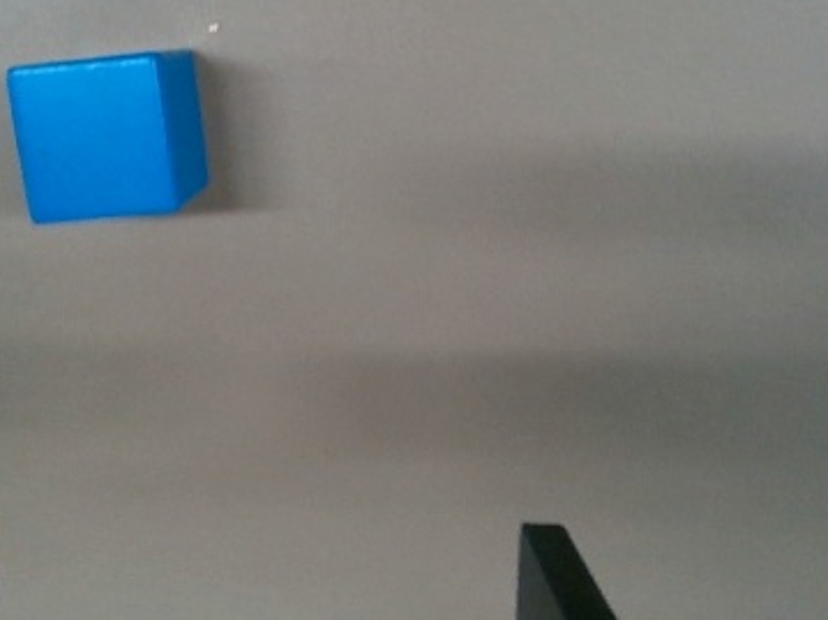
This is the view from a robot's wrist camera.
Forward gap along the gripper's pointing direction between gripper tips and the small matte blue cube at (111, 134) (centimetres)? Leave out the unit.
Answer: 12.0
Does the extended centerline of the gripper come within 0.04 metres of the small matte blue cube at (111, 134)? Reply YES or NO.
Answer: NO.
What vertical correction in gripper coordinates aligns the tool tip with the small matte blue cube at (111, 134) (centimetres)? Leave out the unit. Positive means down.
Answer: -7.3
